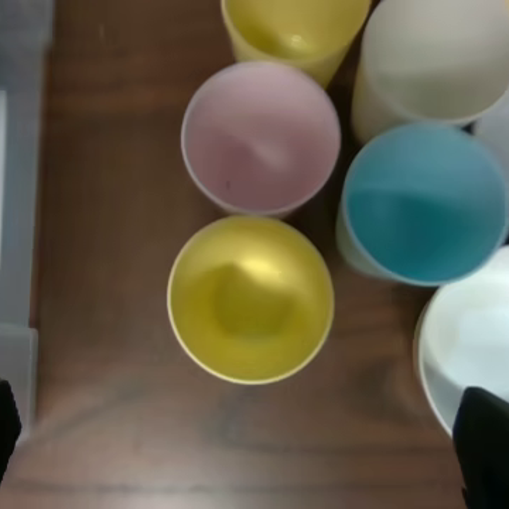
- After a horizontal flip of the picture, would the yellow cup at [294, 33] sit further to the right or left than the blue cup at [426, 204]?
= right
- Would shifting the yellow cup at [294, 33] a little to the right in the picture bring it closer to the blue cup at [426, 204] there?
= yes
